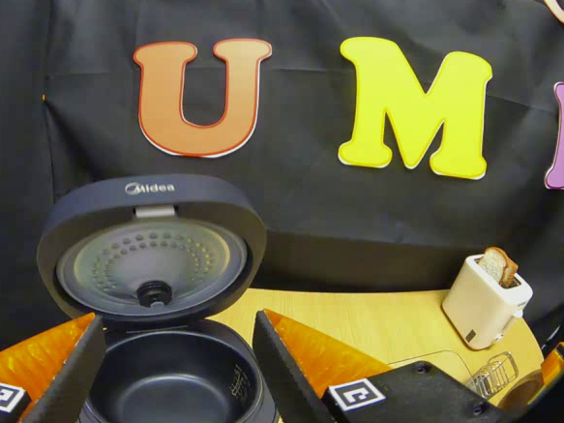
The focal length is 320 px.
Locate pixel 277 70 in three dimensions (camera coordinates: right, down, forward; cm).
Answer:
(0.8, -32.0, 56.5)

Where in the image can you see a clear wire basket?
[493, 375]

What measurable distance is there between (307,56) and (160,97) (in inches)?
13.49

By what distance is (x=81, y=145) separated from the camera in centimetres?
63.2

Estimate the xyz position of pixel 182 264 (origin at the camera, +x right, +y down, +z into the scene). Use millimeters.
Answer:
(-99, 63, 295)

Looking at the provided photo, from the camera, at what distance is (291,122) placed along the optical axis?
596 millimetres

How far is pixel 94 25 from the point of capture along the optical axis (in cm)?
53.6

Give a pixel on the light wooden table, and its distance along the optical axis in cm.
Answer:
(400, 319), 62.6 cm

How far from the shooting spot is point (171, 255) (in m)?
0.278

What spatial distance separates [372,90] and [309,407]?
0.588 m

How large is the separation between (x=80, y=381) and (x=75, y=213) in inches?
5.08

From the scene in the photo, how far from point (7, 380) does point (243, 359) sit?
289 millimetres

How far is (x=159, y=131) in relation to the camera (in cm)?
62.4

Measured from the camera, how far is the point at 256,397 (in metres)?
0.266

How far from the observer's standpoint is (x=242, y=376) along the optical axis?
313mm

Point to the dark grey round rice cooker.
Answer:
[176,402]

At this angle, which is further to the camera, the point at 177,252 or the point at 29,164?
the point at 29,164

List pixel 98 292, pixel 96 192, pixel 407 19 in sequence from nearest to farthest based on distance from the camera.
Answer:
pixel 96 192 → pixel 98 292 → pixel 407 19

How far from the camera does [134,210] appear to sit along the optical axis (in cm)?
18.7

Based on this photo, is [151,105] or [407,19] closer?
[407,19]
